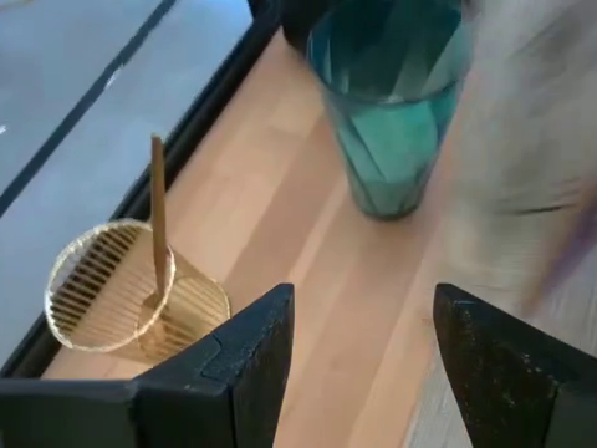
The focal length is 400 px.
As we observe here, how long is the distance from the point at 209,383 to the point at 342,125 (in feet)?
0.645

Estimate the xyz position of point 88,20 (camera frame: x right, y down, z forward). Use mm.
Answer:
(-1016, -990, 2025)

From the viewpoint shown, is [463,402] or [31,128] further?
[31,128]

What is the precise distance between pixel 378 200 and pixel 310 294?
92mm

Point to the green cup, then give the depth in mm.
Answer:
[391, 112], 204 mm

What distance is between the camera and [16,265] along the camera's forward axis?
1.447 m

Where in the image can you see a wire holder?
(123,286)

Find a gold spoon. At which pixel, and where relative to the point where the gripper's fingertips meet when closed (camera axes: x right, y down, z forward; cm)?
(157,204), offset (-9.2, -3.0, 11.1)

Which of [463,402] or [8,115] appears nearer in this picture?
[463,402]

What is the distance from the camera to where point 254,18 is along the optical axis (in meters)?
0.475

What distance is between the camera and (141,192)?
38.0cm

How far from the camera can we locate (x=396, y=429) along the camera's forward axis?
269mm

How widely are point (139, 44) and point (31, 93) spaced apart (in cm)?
51.7

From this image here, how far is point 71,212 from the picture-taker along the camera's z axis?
4.950 ft

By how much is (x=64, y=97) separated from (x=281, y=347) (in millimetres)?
2067

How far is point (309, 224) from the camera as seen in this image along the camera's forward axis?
35.1 cm

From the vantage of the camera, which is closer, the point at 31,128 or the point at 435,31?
the point at 435,31

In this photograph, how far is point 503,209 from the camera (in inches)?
12.68

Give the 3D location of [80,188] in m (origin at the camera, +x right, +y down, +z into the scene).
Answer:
(-0.810, -0.132, 1.550)

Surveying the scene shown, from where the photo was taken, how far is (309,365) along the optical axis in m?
0.300
